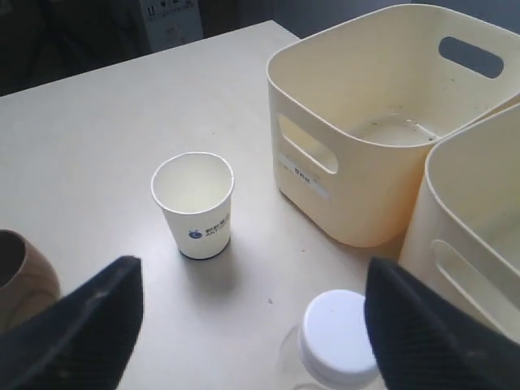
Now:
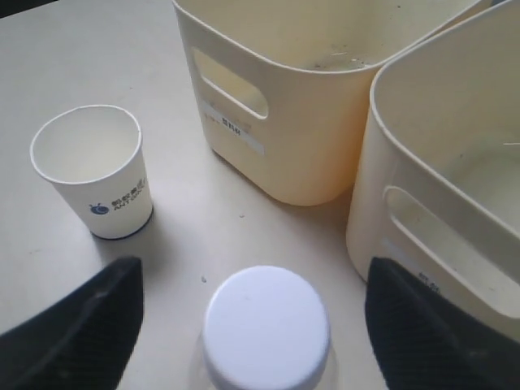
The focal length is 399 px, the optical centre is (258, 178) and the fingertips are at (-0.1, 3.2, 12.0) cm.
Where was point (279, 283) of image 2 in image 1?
[353, 303]
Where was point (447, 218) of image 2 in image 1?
[480, 268]
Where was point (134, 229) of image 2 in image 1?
[215, 253]
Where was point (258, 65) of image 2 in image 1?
[335, 135]
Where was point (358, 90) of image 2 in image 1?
[415, 159]
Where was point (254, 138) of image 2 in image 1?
[322, 187]
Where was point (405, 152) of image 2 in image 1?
[451, 215]
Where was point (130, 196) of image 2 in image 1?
[219, 226]
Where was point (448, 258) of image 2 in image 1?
[485, 304]
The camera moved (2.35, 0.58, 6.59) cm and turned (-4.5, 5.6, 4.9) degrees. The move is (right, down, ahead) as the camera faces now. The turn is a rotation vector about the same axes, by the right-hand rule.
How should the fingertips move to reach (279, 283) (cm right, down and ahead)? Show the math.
Match in image 1: (353, 303)
Lens distortion: small
Without the rotation = (353, 303) rotated by (4.5, -5.6, -4.9) degrees = (320, 261)
Disparity in x = 320 - 279 = 41 px
Pixels from centre = 320 - 258 = 62 px
Depth = (focal length × move right - pixels from centre × move ahead) / disparity = (399 × 2.35 - 62 × 6.59) / 41 = (937.65 - 408.58) / 41 = 529.07 / 41 = 12.9 cm
Right of the camera = (x - centre x) × depth / focal length = (279 - 258) × 12.9 / 399 = 0.7 cm
Down from the camera = (y - centre y) × depth / focal length = (283 - 178) × 12.9 / 399 = 3.4 cm
From the fingertips = (right, down, depth) - fingertips = (0.7, 3.4, 12.9) - (-0.1, 3.2, 12.0) = (0.8, 0.2, 0.9) cm
If I closed now, would that point be between the fingertips? maybe
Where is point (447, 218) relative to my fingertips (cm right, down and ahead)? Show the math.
Match in image 1: (480, 268)
Lens distortion: small, but the point shifts too little to triangulate reliably
Depth by eye ≈ 17.6 cm
Right of the camera ≈ 8.2 cm
Down from the camera ≈ 1.7 cm
From the fingertips = (right, down, depth) - fingertips = (8.2, 1.7, 17.6) - (-0.1, 3.2, 12.0) = (8.3, -1.5, 5.6) cm
If I closed now, would that point be between the fingertips? no
